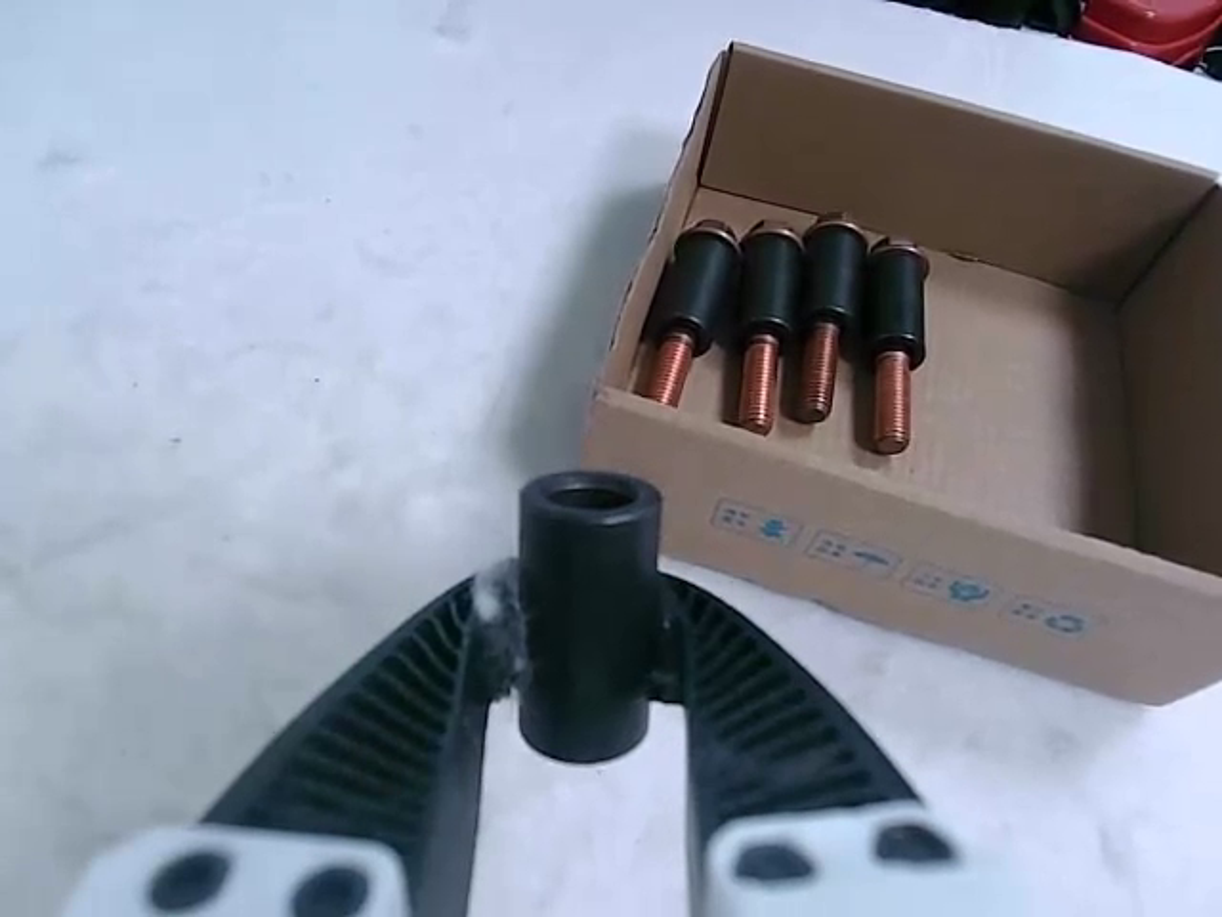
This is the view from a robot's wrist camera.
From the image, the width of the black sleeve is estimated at 2.0 cm.
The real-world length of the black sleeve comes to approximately 4.2 cm.
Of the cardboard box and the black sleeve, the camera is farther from the cardboard box.
